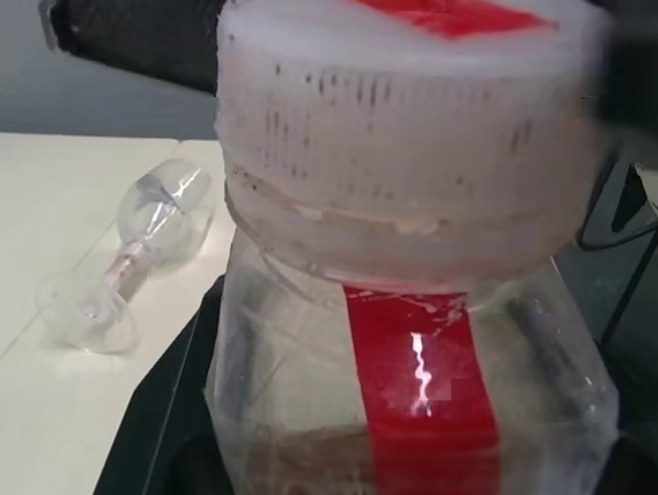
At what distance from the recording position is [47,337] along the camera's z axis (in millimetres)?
354

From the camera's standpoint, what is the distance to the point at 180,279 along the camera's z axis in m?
0.405

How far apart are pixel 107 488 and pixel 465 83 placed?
59 mm

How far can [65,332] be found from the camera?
1.170ft

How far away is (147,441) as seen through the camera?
0.197ft

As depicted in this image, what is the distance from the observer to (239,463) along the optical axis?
2.43 inches

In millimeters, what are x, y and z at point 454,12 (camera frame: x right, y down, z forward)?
(16, -30, 66)

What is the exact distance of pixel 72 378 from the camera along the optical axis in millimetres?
329

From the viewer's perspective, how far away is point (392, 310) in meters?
0.061

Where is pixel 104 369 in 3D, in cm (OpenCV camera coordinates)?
(-14.1, 7.7, 33.4)

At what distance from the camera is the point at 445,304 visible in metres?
0.062

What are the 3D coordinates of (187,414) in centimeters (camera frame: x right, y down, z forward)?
(-1.7, 1.9, 6.2)

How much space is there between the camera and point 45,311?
373 mm
